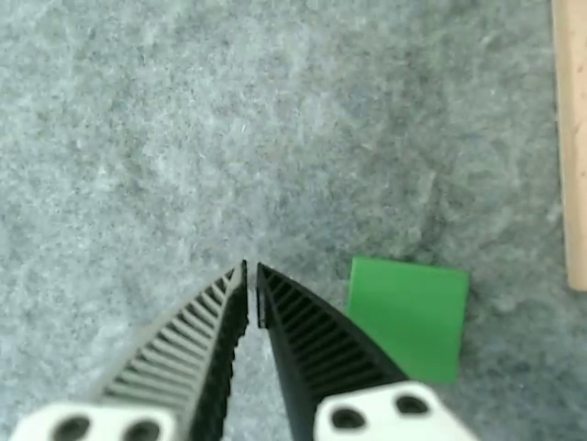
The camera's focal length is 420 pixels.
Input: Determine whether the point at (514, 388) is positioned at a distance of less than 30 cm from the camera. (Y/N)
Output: Y
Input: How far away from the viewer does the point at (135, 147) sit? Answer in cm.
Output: Roughly 15.0 cm from the viewpoint.
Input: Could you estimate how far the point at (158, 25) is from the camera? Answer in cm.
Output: 14.6 cm or so.
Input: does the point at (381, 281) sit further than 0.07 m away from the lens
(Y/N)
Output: Y
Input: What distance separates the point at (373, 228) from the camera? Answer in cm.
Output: Close to 14.3 cm.
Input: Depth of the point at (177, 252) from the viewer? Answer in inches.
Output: Looks like 6.0 in.
